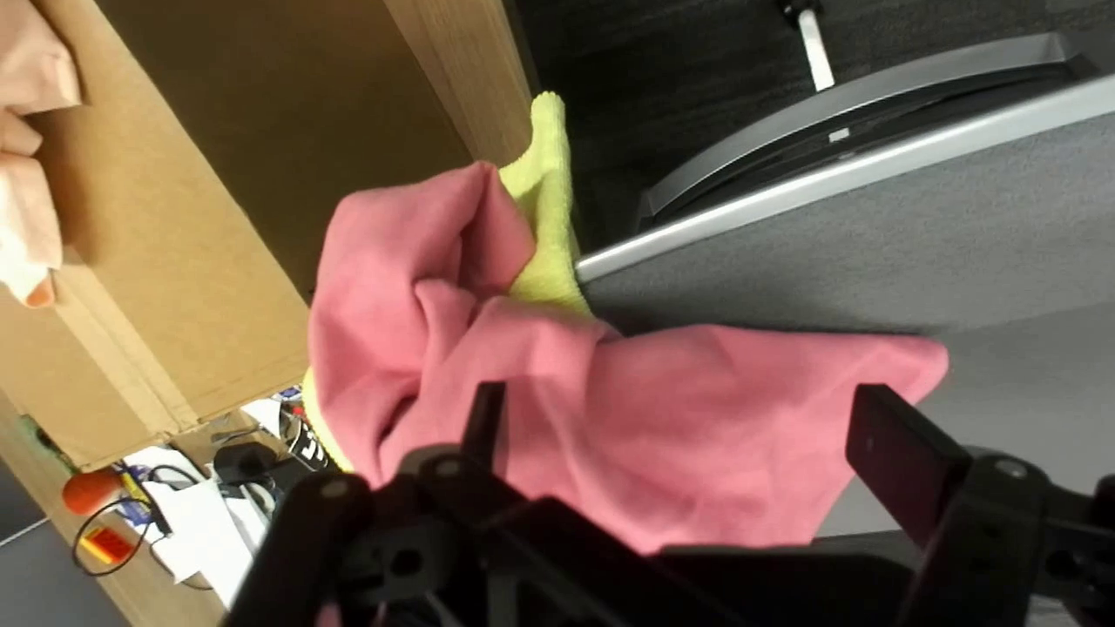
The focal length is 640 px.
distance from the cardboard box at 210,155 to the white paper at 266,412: 57 centimeters
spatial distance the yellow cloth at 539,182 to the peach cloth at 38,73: 29 centimeters
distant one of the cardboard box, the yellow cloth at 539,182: The cardboard box
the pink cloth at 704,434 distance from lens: 18 centimeters
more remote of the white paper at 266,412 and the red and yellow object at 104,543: The red and yellow object
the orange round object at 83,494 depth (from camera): 102 centimeters
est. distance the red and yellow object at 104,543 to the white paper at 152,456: 32 centimeters
